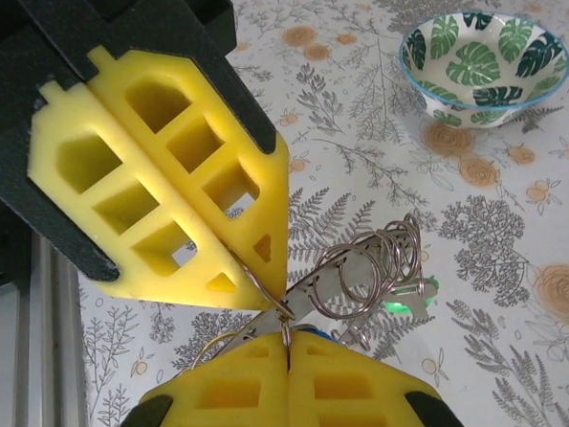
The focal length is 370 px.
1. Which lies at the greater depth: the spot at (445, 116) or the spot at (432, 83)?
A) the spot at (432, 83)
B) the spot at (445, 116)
A)
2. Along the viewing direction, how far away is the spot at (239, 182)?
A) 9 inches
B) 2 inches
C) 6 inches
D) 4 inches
D)
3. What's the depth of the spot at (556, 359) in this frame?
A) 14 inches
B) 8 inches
B)
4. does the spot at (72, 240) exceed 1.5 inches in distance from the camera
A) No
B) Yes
B)
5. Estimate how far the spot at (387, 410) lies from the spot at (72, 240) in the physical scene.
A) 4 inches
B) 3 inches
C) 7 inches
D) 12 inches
B)
